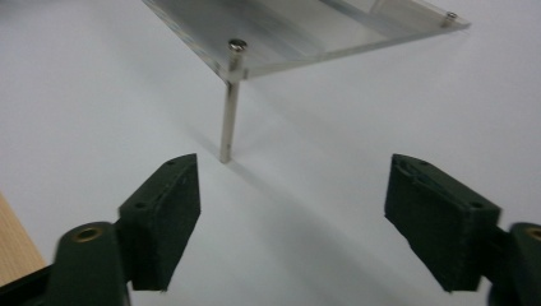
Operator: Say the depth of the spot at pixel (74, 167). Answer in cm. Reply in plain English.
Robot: Measured from the camera, the spot at pixel (74, 167) is 15.4 cm away.
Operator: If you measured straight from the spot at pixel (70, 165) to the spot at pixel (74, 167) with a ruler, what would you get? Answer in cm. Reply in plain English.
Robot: The straight-line distance between the spot at pixel (70, 165) and the spot at pixel (74, 167) is 0.3 cm.
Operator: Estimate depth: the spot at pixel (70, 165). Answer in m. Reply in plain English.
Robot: The camera sees the spot at pixel (70, 165) at a depth of 0.154 m.
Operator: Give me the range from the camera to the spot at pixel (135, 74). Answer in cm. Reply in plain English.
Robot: The spot at pixel (135, 74) is at a depth of 19.7 cm.
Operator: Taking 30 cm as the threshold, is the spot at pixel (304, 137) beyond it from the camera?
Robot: No
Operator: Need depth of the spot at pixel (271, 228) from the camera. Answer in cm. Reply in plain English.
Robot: From where the picture was taken, the spot at pixel (271, 228) is about 13.4 cm away.
